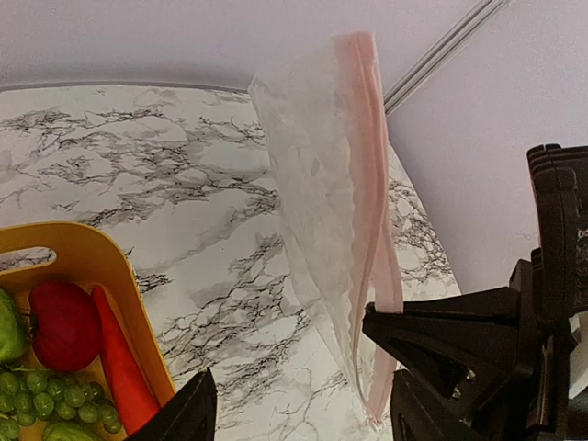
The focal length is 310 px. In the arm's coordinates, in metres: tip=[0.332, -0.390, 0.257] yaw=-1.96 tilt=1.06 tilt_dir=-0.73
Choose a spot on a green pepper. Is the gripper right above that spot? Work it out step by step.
Green pepper: at (68, 427)
Spot straight below the gripper: (180, 385)
Offset right in the picture ≈ -0.103 m
Offset up in the picture ≈ -0.054 m
Picture right, in the arm's axes = (cos(yaw), sin(yaw)) = (cos(-1.96), sin(-1.96)) = (-0.379, -0.925)
Picture up, in the arm's axes = (-sin(yaw), cos(yaw)) = (0.925, -0.379)
Move = offset right × picture right + offset up × picture up = -0.103 × (-0.379, -0.925) + (-0.054) × (0.925, -0.379) = (-0.011, 0.116) m
Target = tip + move = (0.332, -0.390) + (-0.011, 0.116) = (0.321, -0.274) m
Length of the move = √((-0.011)² + 0.116²) = 0.117 m
Lined up (within 0.02 m)? 0.117 ≥ 0.02, so no
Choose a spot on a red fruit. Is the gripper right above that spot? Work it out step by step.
Red fruit: at (66, 316)
Spot straight below the gripper: (180, 385)
Offset right in the picture ≈ -0.113 m
Offset up in the picture ≈ 0.037 m
Picture right, in the arm's axes = (cos(yaw), sin(yaw)) = (cos(-1.96), sin(-1.96)) = (-0.379, -0.925)
Picture up, in the arm's axes = (-sin(yaw), cos(yaw)) = (0.925, -0.379)
Move = offset right × picture right + offset up × picture up = -0.113 × (-0.379, -0.925) + 0.037 × (0.925, -0.379) = (0.077, 0.091) m
Target = tip + move = (0.332, -0.390) + (0.077, 0.091) = (0.409, -0.299) m
Length of the move = √(0.077² + 0.091²) = 0.119 m
Lined up (within 0.02 m)? 0.119 ≥ 0.02, so no
